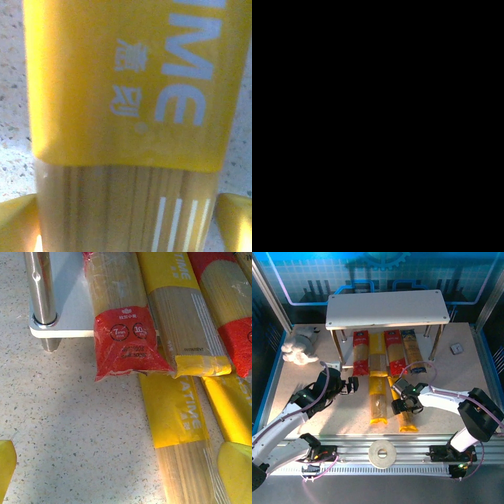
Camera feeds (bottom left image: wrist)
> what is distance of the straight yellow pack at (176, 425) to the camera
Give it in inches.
10.7 inches
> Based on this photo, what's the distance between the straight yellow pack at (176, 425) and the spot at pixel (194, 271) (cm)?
24.6 centimeters
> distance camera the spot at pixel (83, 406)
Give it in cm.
28.0 centimeters
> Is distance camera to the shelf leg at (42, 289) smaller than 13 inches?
yes
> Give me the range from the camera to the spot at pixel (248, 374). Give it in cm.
27.9 centimeters
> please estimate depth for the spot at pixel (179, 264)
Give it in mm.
303 millimeters
